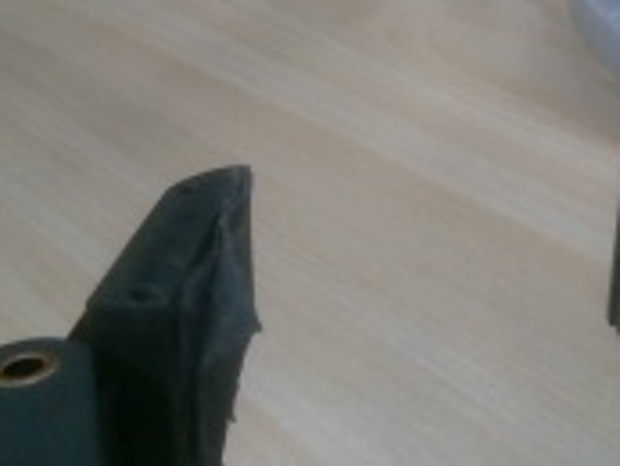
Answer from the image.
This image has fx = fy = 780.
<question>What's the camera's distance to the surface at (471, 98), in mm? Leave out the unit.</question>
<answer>241</answer>
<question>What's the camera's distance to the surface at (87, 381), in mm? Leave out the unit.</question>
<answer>67</answer>
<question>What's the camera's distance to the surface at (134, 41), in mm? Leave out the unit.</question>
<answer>291</answer>
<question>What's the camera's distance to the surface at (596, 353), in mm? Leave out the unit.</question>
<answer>171</answer>
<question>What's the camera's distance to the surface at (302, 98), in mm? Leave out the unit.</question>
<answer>252</answer>
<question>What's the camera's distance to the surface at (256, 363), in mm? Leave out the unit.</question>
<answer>183</answer>
